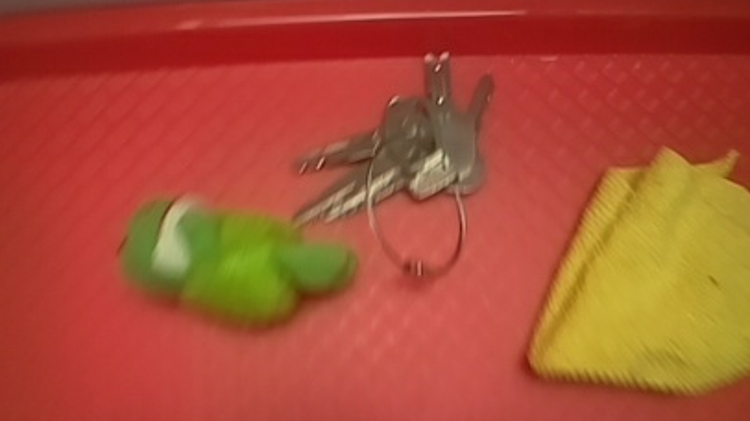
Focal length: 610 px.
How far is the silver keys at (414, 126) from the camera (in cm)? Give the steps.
Physical size: about 7.7 cm
Edge pixels: (371, 226), (446, 54)
Size in pixels = sqrt((446 - 371)^2 + (226 - 54)^2) = 188 px
Distance = focal length * physical size / size in pixels = 610 * 7.7 / 188 = 25.0 cm
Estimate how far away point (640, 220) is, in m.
0.21
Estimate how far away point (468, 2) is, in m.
0.23
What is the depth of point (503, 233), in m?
0.23
